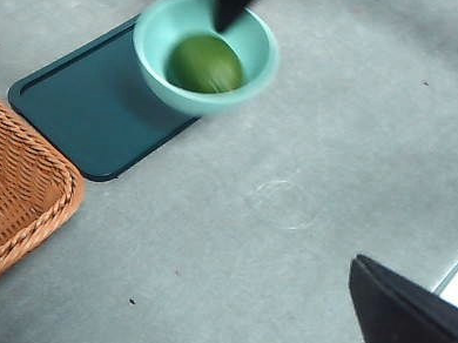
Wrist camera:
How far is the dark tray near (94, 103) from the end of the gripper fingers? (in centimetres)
The distance separating the dark tray near (94, 103) from the fingertips is 42.4 centimetres.
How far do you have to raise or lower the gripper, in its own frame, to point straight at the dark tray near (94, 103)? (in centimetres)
The gripper's vertical error to the dark tray near (94, 103), expressed in its own frame, is 7.8 centimetres down.
